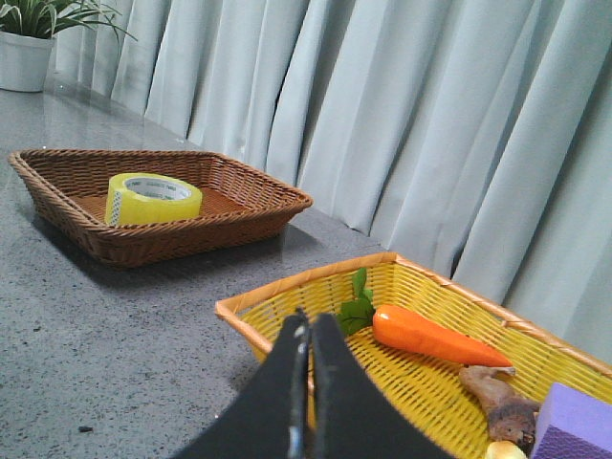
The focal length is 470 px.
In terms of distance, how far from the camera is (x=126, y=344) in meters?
0.400

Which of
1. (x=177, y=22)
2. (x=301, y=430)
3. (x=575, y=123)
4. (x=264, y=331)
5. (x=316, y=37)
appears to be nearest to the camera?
(x=301, y=430)

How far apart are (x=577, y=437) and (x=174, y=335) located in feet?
1.091

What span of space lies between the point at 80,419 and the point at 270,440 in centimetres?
31.3

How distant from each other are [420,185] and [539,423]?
386 millimetres

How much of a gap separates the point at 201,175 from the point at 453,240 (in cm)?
41.4

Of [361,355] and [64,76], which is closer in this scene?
[361,355]

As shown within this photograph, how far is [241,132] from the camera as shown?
98.4cm

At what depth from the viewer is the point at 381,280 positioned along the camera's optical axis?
54.6cm

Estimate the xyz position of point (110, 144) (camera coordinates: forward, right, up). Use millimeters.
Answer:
(905, -383, 144)

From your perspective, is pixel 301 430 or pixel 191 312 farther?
pixel 191 312

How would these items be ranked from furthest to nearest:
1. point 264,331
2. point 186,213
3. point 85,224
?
point 186,213
point 85,224
point 264,331

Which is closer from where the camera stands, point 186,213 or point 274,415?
point 274,415

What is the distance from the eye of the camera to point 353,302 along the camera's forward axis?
467 mm

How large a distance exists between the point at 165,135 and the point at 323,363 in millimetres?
1079

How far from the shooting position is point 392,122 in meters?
0.749

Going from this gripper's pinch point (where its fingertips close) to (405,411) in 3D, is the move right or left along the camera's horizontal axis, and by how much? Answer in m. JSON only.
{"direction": "right", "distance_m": 0.081}

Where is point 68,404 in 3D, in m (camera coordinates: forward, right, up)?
(0.329, -0.168, -0.128)

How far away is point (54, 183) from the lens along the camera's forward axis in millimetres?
600

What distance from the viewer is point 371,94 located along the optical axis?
75.4cm

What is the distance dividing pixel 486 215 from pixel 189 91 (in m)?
0.750

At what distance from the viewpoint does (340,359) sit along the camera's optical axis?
0.088 metres

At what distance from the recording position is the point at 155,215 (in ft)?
1.753

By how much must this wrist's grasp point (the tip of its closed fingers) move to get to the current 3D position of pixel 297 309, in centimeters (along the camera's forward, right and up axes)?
(30.9, -1.2, -5.0)

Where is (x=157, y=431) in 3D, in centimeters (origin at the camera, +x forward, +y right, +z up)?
(32.7, -10.6, -14.7)

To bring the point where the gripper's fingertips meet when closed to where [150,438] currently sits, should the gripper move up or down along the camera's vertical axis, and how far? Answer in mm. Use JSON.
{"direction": "down", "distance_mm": 116}

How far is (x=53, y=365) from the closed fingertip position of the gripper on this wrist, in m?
0.318
